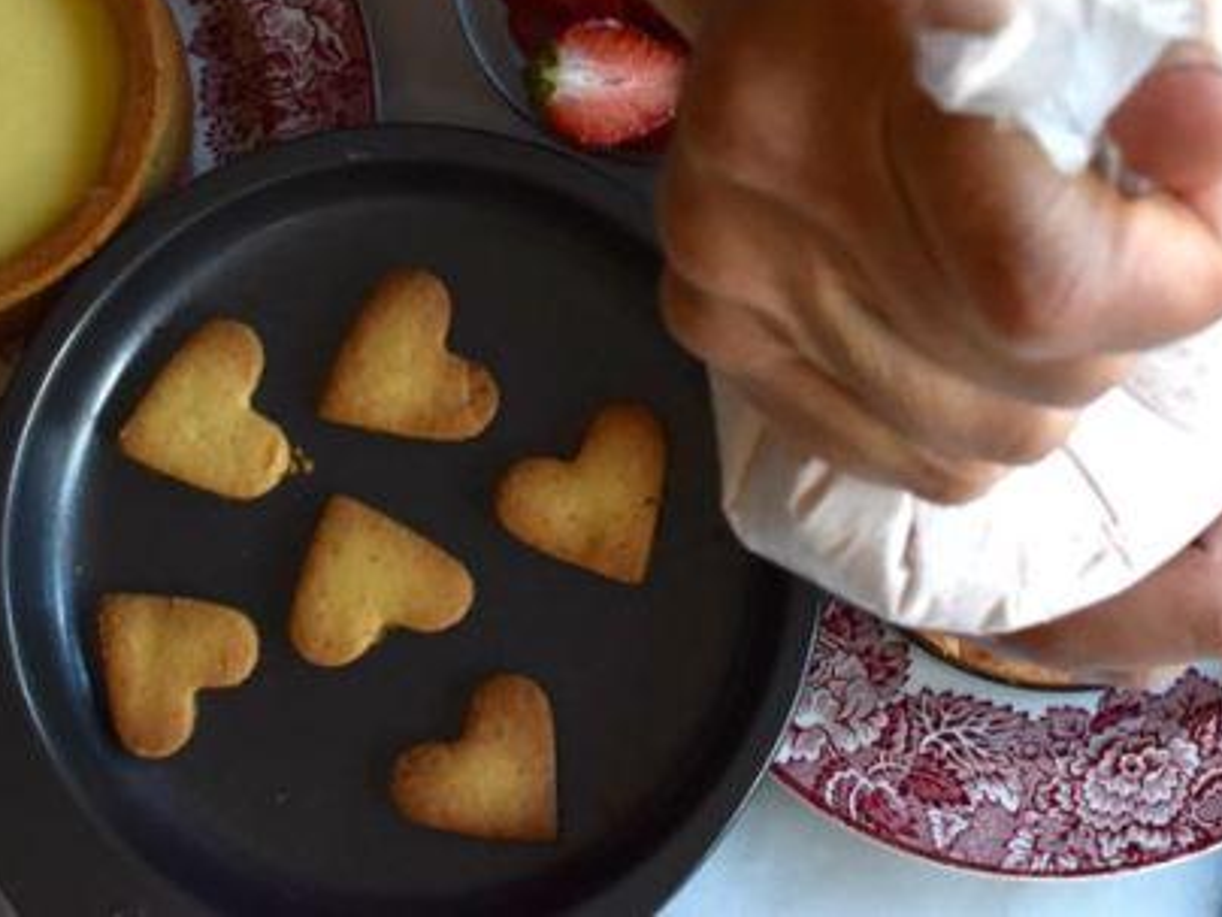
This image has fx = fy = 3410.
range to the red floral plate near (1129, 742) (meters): 0.687
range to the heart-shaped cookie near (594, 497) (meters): 0.692
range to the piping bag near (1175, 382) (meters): 0.518
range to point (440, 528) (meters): 0.696
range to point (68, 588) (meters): 0.693
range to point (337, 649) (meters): 0.688
